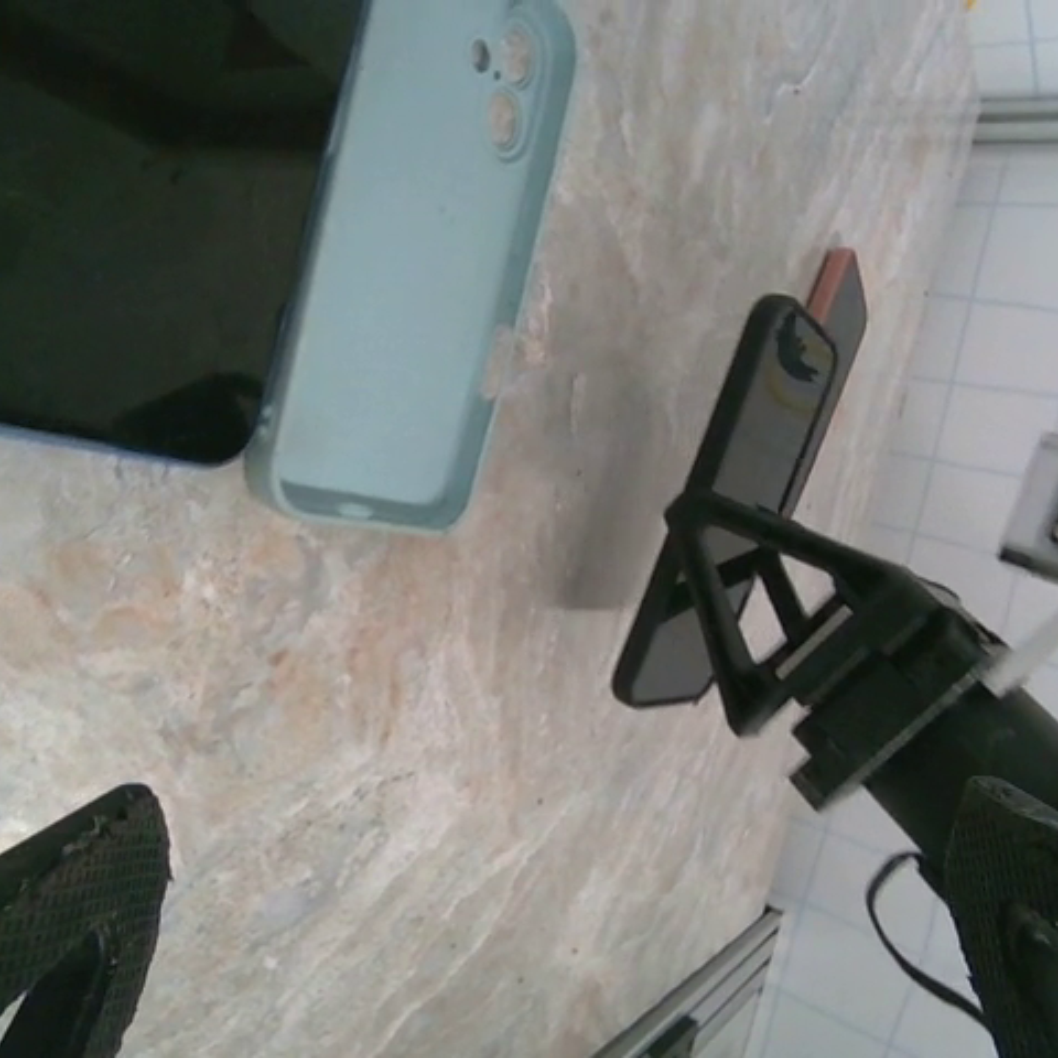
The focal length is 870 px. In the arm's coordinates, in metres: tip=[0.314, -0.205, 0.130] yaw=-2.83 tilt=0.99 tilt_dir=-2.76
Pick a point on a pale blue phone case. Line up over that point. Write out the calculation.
Pale blue phone case: at (444, 144)
Spot straight below the gripper: (4, 568)
Gap right in the image: about 0.129 m
Gap up in the image: about 0.071 m
Image right, in the arm's axes = (cos(yaw), sin(yaw)) = (cos(-2.83), sin(-2.83)) = (-0.952, -0.307)
Image up, in the arm's axes = (-sin(yaw), cos(yaw)) = (0.307, -0.952)
Move = gap right * image right + gap up * image up = 0.129 * (-0.952, -0.307) + 0.071 * (0.307, -0.952) = (-0.101, -0.107) m
Goal = tip + move = (0.314, -0.205) + (-0.101, -0.107) = (0.213, -0.312) m
Length of the move = sqrt((-0.101)^2 + (-0.107)^2) = 0.147 m
Already lined up (within 0.02 m)? 0.147 >= 0.02, so no
